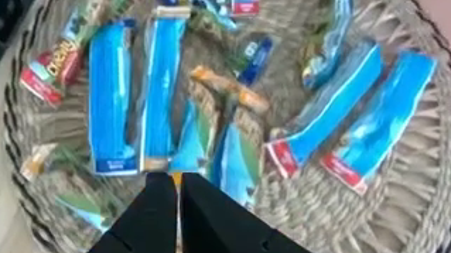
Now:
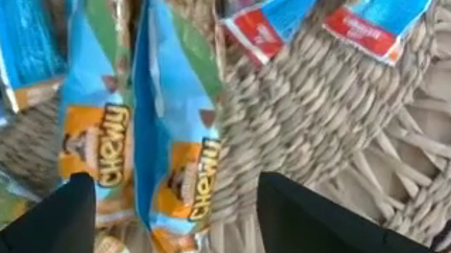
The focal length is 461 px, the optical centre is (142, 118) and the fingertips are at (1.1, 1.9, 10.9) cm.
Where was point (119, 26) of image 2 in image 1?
[210, 135]
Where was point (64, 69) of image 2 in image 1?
[174, 153]
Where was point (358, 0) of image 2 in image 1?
[340, 151]
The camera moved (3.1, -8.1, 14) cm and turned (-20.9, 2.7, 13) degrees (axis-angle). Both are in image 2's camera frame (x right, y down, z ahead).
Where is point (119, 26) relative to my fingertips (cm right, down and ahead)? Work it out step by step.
In image 1: (210, 135)
Lens distortion: small
Corrected for the turn = (210, 135) rotated by (20.9, -2.7, -13) degrees = (174, -52)
Disparity in y = -52 - 26 = -78 px
Pixels from centre = -52 - 118 = -170 px
Depth = (focal length * move down - pixels from centre * move ahead) / disparity = (461 * (-8.1) - (-170) * 14) / (-78) = (-3734.1 - (-2380)) / (-78) = -1354.1 / (-78) = 17.4 cm
Right of the camera = (x - centre x) * depth / focal length = (119 - 142) * 17.4 / 461 = -0.9 cm
Down from the camera = (y - centre y) * depth / focal length = (26 - 118) * 17.4 / 461 = -3.5 cm
Offset = (right, down, depth) - fingertips = (-0.9, -3.5, 17.4) - (1.1, 1.9, 10.9) = (-2.0, -5.4, 6.5) cm
Between the fingers? no
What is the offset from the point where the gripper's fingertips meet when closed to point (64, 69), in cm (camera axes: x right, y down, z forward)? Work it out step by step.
In image 1: (174, 153)
Lens distortion: small
Corrected for the turn = (174, 153) rotated by (20.9, -2.7, -13) degrees = (141, -24)
Disparity in y = -24 - 69 = -93 px
Pixels from centre = -24 - 118 = -142 px
Depth = (focal length * move down - pixels from centre * move ahead) / disparity = (461 * (-8.1) - (-142) * 14) / (-93) = (-3734.1 - (-1988)) / (-93) = -1746.1 / (-93) = 18.8 cm
Right of the camera = (x - centre x) * depth / focal length = (64 - 142) * 18.8 / 461 = -3.2 cm
Down from the camera = (y - centre y) * depth / focal length = (69 - 118) * 18.8 / 461 = -2.0 cm
Offset = (right, down, depth) - fingertips = (-3.2, -2.0, 18.8) - (1.1, 1.9, 10.9) = (-4.3, -3.9, 7.9) cm
Between the fingers? no
